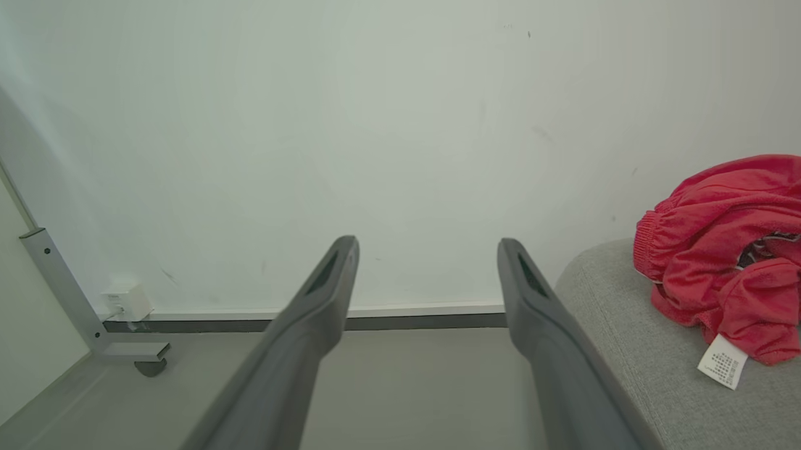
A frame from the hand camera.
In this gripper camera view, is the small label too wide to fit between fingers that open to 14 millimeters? Yes
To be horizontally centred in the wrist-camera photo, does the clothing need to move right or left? Left
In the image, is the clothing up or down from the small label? Up
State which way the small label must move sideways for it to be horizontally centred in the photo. Left
